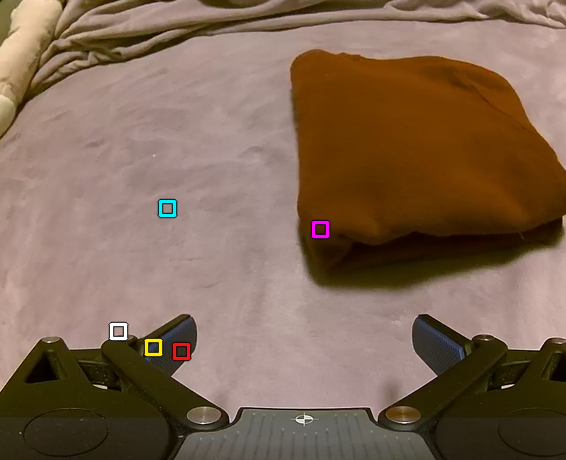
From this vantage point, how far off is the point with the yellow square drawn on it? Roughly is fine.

0.10 m

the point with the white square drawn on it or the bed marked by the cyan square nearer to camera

the point with the white square drawn on it

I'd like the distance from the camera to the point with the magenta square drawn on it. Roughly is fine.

0.21 m

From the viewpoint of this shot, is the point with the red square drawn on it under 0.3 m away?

yep

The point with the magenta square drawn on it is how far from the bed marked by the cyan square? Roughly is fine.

0.17 m

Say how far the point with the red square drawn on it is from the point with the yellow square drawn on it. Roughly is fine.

0.02 m

